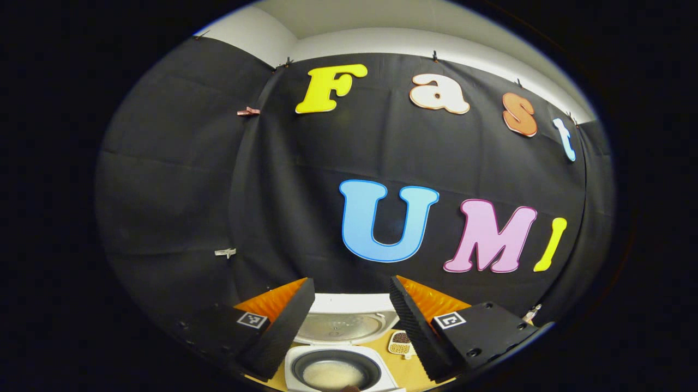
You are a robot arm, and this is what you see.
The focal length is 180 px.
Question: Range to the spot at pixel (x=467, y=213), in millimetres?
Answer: 493mm

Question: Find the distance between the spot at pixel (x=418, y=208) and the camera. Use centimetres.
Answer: 54.4cm

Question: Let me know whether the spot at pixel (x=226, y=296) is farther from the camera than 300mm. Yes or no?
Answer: Yes

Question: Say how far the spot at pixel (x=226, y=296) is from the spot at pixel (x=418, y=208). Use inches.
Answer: 39.3in

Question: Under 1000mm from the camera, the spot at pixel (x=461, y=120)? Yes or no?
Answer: Yes

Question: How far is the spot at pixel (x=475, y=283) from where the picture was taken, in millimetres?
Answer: 464mm

